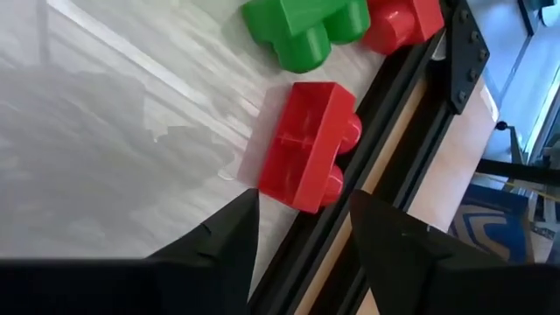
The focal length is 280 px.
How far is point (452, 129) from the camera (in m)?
0.260
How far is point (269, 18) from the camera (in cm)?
12.8
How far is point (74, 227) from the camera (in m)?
0.123
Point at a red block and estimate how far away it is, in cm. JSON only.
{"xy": [311, 143], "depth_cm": 14.2}
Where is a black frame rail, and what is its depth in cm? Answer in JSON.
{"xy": [384, 131], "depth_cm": 19.1}
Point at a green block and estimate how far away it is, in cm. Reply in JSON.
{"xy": [301, 31], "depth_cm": 12.8}
